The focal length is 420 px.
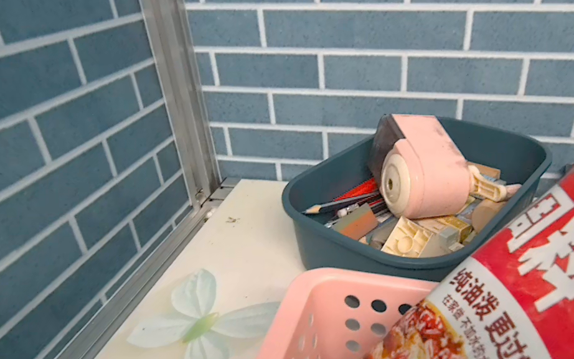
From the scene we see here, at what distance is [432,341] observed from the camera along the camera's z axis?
0.137 m

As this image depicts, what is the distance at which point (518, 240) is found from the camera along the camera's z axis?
0.129 m

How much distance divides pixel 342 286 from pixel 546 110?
330 mm

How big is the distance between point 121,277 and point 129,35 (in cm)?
22.0

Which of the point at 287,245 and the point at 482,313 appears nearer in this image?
the point at 482,313

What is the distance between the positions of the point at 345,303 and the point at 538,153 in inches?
10.40

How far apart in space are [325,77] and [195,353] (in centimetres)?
29.9

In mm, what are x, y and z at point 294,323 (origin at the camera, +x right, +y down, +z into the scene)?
(5, 61, 186)

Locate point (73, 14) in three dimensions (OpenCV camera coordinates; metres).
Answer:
(-0.171, -0.126, 0.400)

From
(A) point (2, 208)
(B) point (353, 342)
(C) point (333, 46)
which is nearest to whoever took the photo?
(B) point (353, 342)

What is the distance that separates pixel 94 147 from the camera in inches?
16.79

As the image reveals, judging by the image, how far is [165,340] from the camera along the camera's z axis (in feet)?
1.006

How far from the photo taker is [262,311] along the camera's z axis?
0.319 m

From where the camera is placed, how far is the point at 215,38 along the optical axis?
0.498 meters

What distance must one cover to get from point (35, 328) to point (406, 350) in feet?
1.071

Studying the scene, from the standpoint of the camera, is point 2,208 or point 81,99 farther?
point 81,99

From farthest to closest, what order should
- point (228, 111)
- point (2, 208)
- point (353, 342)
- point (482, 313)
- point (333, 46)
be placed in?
point (228, 111)
point (333, 46)
point (2, 208)
point (353, 342)
point (482, 313)

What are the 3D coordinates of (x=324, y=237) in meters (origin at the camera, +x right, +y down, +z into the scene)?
(0.028, 0.039, 0.293)

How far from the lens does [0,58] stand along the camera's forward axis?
1.139 feet

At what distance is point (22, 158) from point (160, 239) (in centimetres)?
16.5

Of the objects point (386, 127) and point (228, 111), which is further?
point (228, 111)

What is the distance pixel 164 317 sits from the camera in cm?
32.7

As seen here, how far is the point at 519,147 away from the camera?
0.386 metres
